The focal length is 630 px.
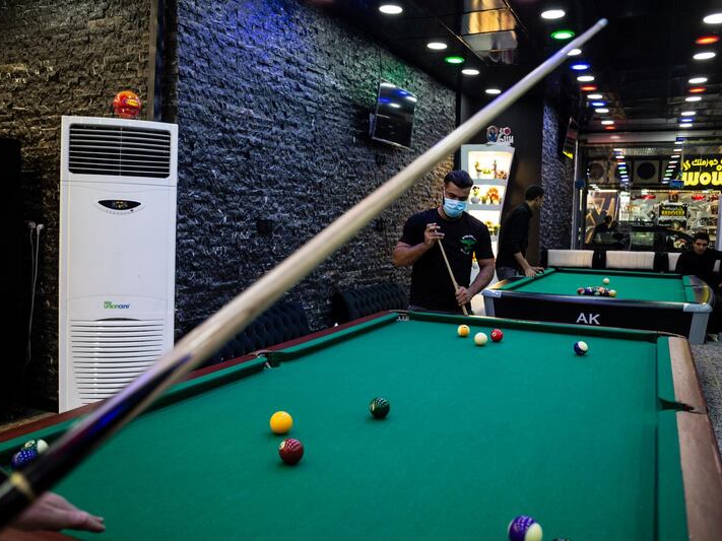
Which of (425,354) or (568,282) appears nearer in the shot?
(425,354)

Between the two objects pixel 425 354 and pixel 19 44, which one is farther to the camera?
pixel 19 44

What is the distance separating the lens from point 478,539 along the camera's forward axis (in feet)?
3.38

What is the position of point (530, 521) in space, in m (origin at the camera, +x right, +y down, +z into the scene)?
(0.27, 0.40, 1.00)

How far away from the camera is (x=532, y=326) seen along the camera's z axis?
120 inches

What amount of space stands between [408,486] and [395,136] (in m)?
5.44

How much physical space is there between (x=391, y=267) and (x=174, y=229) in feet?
12.2

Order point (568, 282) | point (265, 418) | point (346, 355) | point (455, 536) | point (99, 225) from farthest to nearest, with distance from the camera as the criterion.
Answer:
point (568, 282)
point (99, 225)
point (346, 355)
point (265, 418)
point (455, 536)

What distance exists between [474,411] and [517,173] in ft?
26.6

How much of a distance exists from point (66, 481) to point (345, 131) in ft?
16.0

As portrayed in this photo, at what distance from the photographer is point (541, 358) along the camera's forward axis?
245 centimetres

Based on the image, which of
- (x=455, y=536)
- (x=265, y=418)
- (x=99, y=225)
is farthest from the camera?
(x=99, y=225)

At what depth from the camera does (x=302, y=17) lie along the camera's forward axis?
502 cm

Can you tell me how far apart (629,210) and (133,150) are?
15801 mm

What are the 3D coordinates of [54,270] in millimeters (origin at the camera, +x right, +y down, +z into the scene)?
(-2060, 0, 4161)

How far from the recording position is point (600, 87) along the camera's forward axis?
8.71 meters

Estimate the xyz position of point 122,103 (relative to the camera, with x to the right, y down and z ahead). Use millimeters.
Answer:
(-1336, -938, 3475)

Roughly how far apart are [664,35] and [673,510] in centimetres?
615

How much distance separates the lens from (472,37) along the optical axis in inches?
237

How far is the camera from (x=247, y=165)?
444cm

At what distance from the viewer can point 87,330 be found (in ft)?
10.8

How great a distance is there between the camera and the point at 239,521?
3.51ft

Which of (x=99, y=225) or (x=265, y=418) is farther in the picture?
(x=99, y=225)
